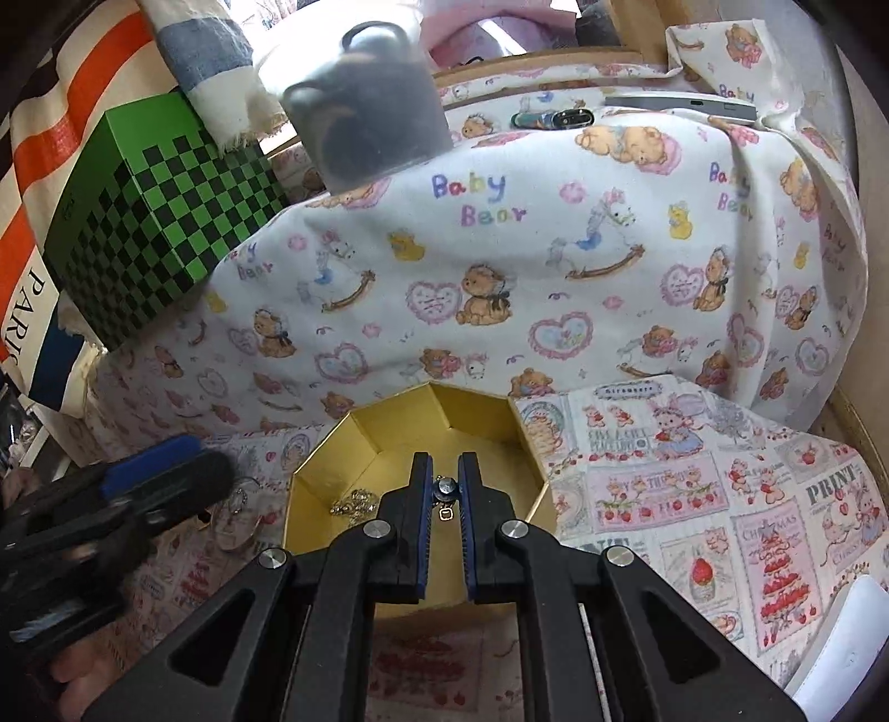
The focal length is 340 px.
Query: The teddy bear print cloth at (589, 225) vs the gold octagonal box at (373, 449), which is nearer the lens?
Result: teddy bear print cloth
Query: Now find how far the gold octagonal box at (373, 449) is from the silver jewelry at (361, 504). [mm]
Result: 38
